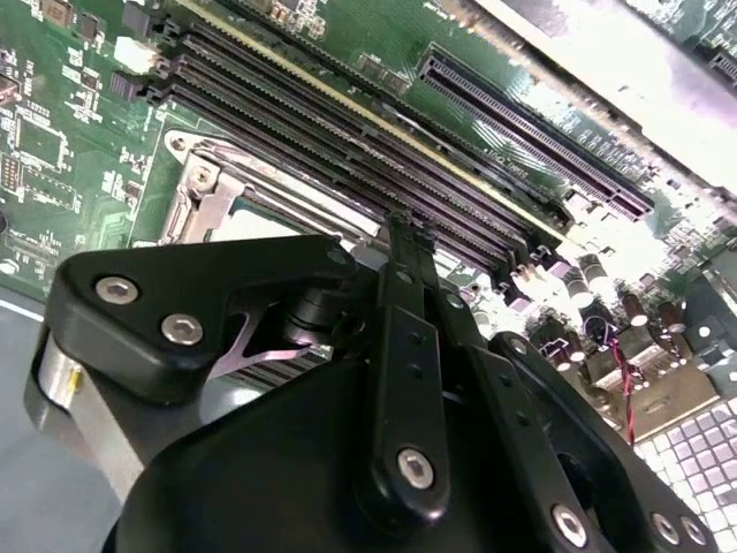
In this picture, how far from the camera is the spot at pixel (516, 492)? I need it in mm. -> I'd estimate 68 millimeters.
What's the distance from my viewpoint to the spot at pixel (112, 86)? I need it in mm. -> The camera is 131 millimeters from the spot at pixel (112, 86).
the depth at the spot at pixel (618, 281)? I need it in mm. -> Around 180 millimeters.
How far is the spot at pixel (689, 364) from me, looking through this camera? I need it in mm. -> Roughly 179 millimeters.
